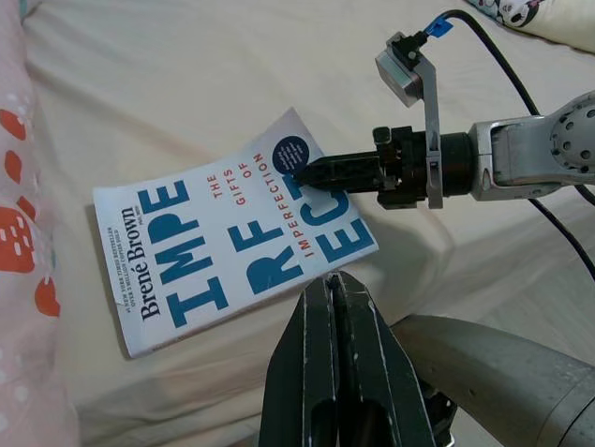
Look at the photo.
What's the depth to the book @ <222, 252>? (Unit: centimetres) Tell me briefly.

Roughly 29.8 centimetres from the viewpoint.

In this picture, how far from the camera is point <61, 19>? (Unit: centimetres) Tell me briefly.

Point <61, 19> sits about 46.5 centimetres away.

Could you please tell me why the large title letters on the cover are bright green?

They're blue, not green.

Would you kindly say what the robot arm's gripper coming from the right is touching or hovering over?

The book

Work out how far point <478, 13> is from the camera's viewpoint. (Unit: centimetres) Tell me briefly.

The depth is 78.0 centimetres.

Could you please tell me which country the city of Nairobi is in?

Kenya

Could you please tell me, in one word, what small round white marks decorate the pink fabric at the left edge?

Dots

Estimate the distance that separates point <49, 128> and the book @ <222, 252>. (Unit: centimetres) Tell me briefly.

I get 21.6 centimetres.

